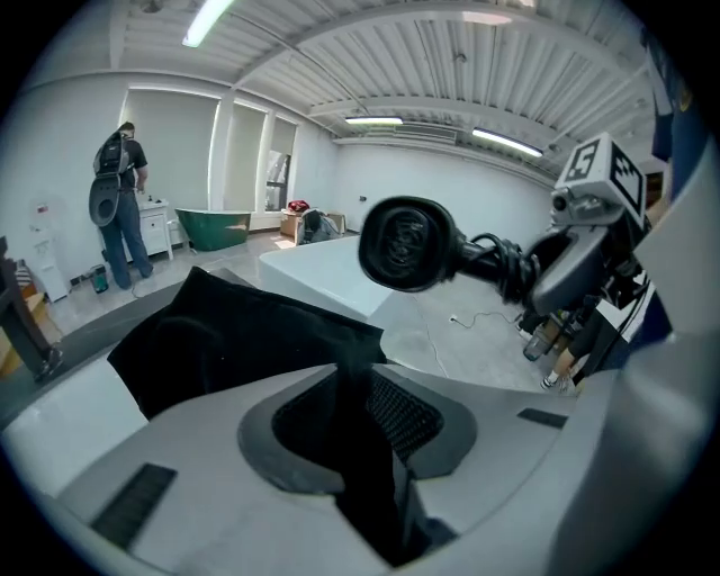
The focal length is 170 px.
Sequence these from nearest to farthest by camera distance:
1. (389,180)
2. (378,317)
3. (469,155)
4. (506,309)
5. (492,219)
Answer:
(378,317) < (506,309) < (469,155) < (492,219) < (389,180)

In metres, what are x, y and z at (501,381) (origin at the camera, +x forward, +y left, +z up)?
(1.038, -1.189, -0.803)

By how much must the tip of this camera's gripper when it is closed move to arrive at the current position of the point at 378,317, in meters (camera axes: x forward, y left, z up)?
(0.653, -0.090, -0.097)

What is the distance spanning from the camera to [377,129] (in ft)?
10.91

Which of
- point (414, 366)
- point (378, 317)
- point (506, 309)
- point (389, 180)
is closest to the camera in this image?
point (378, 317)

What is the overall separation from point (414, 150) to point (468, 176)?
4.689 feet

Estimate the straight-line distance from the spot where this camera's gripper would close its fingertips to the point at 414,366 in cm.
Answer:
124.1

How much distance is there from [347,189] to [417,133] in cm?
243.8

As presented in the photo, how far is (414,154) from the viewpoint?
3431mm

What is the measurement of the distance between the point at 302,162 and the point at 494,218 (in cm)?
479.7

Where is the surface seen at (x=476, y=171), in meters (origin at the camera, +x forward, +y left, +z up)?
(2.956, -2.705, 2.577)

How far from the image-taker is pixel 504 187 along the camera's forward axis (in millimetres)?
2782

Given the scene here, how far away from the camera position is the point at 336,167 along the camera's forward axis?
4.43 m

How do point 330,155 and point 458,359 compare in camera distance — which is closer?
point 458,359

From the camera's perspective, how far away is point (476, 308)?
2.08 meters

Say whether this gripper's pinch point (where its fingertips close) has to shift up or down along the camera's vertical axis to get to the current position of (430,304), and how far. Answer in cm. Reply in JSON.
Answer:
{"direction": "down", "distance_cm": 18.4}

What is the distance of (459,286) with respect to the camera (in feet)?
8.78

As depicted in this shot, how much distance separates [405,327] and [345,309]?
1.04 metres

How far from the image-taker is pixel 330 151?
157.31 inches

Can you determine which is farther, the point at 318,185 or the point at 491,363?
the point at 318,185

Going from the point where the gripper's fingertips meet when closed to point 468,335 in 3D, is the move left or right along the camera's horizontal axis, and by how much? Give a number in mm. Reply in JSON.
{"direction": "right", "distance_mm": 1146}

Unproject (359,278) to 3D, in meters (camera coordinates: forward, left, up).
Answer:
(0.878, -0.012, 0.034)

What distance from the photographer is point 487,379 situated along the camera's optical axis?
3.486 ft

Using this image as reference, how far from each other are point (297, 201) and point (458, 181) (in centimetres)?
369.4

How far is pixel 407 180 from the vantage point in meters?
3.75

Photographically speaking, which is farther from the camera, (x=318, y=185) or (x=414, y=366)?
(x=318, y=185)

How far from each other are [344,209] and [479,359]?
15.918 ft
